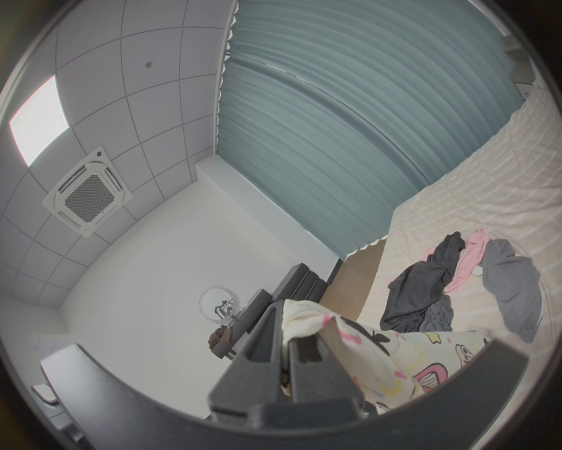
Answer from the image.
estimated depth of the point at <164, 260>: 6.1 feet.
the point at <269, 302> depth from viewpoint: 5.9 feet.
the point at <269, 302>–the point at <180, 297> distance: 4.0 feet.
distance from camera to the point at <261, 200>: 7.8 feet.
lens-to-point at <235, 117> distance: 5.7 feet.
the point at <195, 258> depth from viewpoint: 6.7 feet.
